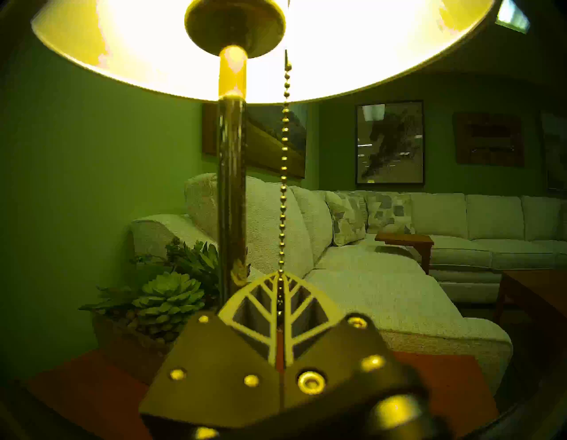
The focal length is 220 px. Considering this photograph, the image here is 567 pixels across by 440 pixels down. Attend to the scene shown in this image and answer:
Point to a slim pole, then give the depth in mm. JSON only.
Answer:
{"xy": [230, 190], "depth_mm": 86}

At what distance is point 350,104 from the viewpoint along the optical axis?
254.8 centimetres

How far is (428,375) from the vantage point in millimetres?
263

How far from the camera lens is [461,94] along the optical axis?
2001mm

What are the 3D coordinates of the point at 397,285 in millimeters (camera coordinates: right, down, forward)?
(463, 265, 807)

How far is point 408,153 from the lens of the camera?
91.46 inches

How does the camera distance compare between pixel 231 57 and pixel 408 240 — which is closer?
pixel 231 57

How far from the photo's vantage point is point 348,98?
2.550 m

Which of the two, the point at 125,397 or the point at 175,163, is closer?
the point at 125,397

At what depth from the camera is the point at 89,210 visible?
0.510m

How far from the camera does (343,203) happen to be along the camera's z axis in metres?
1.709

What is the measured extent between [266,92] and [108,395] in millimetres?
410

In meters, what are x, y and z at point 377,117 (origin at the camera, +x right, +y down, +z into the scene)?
(1.158, -1.197, 2.433)

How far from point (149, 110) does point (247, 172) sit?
63.1 cm

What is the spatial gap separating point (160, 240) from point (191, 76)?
1.689 feet

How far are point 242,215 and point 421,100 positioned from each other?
3001 millimetres

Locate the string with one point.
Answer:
(283, 172)

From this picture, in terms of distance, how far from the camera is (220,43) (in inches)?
3.33

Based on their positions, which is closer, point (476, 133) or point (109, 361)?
point (109, 361)
